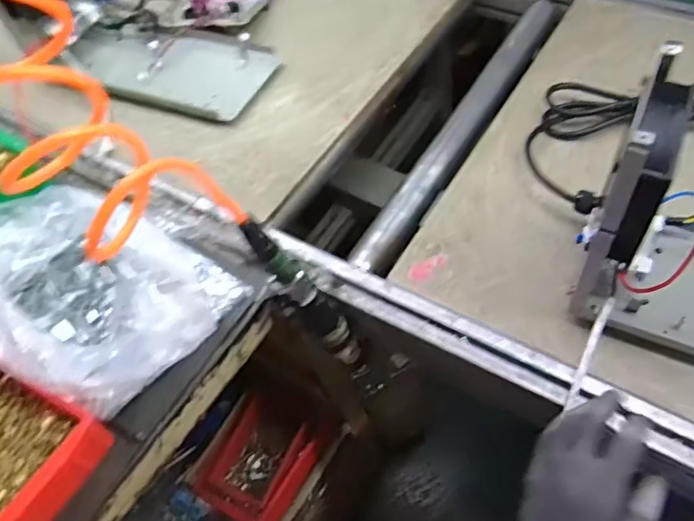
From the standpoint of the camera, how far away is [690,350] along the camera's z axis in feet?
1.656

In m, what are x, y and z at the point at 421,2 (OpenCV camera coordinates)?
(0.126, -0.417, 0.908)

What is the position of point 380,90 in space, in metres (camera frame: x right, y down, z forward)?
(0.054, -0.245, 0.817)

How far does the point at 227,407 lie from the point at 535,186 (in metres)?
0.598

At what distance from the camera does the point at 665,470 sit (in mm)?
494

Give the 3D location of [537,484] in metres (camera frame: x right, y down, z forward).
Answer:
(0.152, 0.177, 0.429)

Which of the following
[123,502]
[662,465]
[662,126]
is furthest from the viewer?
[123,502]

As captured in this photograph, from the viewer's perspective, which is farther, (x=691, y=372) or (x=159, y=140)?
(x=159, y=140)

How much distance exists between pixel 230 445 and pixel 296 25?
66.2cm

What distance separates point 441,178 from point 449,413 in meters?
0.634

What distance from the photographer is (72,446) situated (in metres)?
0.521

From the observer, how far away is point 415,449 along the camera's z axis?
1215mm

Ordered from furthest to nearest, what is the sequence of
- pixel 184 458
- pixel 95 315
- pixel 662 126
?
pixel 184 458, pixel 95 315, pixel 662 126

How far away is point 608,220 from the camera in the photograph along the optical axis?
424 mm

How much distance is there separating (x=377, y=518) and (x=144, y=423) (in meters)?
0.809

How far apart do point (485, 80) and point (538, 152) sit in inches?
7.76

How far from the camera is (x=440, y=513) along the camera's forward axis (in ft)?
3.911

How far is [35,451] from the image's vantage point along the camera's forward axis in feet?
1.779

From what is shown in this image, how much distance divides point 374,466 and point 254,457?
1.385 feet

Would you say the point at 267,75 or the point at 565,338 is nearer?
the point at 565,338

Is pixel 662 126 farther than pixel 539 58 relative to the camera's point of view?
No

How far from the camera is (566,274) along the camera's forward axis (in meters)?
0.580

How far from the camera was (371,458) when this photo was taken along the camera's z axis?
4.049 feet
